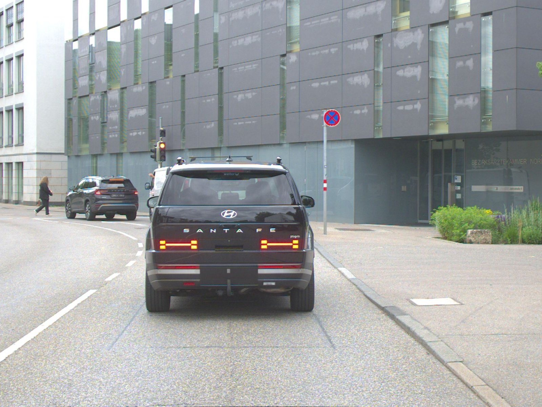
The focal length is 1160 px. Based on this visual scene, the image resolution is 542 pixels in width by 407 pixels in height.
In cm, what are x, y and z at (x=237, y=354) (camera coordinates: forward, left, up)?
(1018, 29, -131)

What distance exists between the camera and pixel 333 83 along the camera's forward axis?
39.4 metres

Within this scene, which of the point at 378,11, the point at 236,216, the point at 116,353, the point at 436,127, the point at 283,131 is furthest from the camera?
the point at 283,131

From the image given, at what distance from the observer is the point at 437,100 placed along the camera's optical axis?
3402 cm

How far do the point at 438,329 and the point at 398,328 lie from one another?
60 centimetres

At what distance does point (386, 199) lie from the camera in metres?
38.4

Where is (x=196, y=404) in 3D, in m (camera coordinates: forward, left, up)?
(7.90, 0.51, -1.36)

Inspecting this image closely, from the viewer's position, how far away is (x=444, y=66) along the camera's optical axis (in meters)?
33.8

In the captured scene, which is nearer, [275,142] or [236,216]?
[236,216]

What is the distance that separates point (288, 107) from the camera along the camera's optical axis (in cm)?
4255

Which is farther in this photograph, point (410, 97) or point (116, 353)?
point (410, 97)

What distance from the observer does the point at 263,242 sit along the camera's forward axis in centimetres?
1204

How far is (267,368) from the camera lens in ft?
30.5

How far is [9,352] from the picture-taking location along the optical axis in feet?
33.4

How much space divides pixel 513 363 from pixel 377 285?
7.06 meters

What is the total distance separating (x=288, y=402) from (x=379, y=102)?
1160 inches

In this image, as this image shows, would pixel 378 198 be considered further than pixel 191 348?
Yes

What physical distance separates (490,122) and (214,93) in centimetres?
1921

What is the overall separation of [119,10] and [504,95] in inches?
1275

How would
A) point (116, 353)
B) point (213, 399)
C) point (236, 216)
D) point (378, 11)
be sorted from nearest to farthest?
point (213, 399)
point (116, 353)
point (236, 216)
point (378, 11)

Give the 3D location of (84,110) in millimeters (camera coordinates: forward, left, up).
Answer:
(64833, 10465, 5196)

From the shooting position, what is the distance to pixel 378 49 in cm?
3669

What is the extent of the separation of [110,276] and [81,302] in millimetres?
4089
